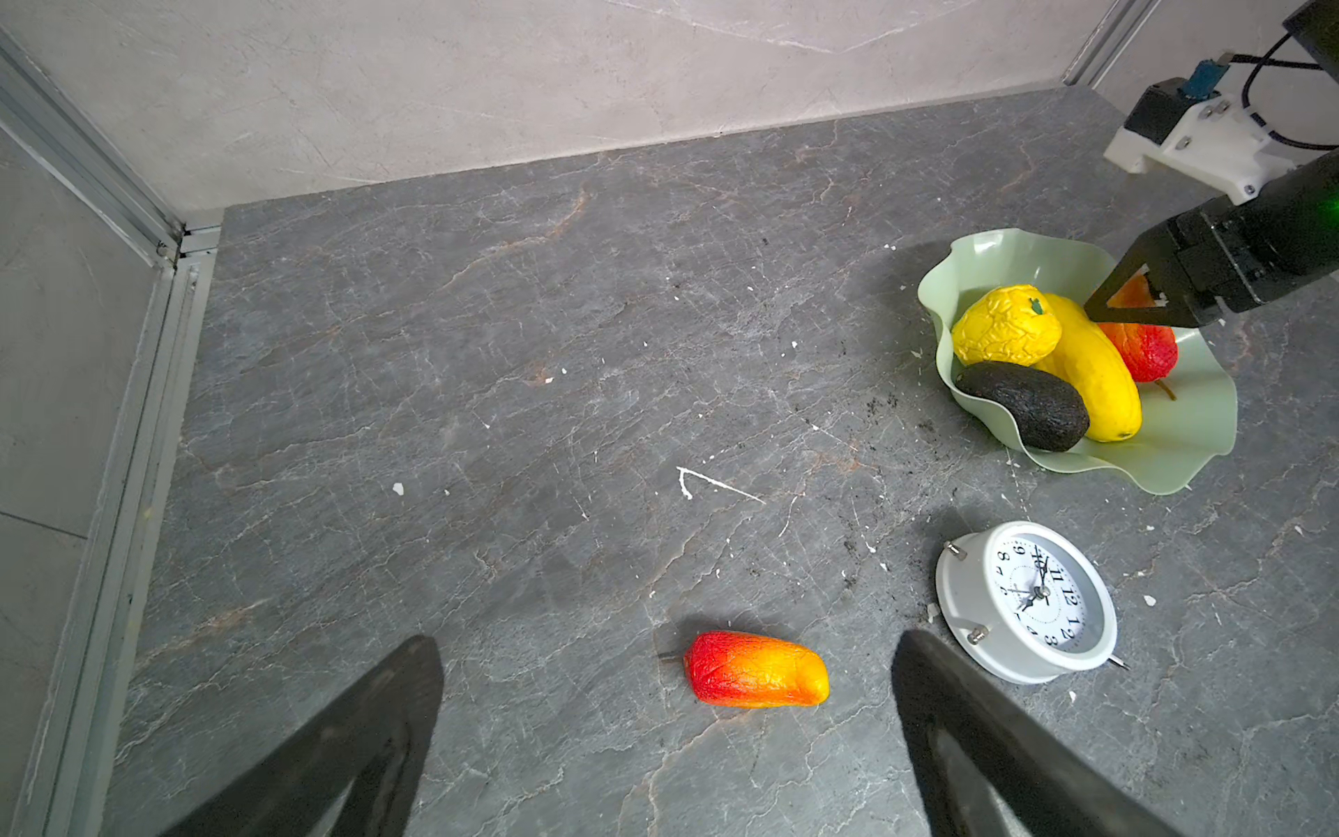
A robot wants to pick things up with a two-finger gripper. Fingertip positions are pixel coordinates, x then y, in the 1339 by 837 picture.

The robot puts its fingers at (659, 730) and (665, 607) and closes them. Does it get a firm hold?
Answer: No

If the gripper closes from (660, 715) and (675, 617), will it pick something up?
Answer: No

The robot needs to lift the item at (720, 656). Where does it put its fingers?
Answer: [[748, 617], [753, 730]]

